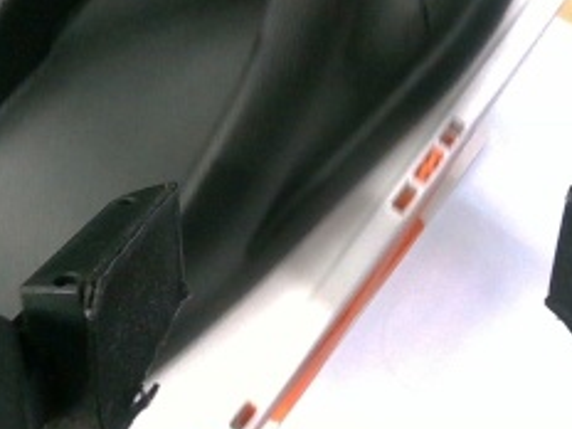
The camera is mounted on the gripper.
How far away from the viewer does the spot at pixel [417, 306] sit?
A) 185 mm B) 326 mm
B) 326 mm
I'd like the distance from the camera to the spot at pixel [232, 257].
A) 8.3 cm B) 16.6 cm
B) 16.6 cm
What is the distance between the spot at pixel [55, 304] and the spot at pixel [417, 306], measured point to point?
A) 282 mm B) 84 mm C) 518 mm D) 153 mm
A) 282 mm
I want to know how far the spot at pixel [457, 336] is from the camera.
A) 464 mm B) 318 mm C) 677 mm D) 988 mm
B) 318 mm
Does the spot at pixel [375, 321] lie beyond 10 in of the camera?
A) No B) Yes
B) Yes
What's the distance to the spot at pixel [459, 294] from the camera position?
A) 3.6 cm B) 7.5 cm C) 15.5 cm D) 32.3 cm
D) 32.3 cm
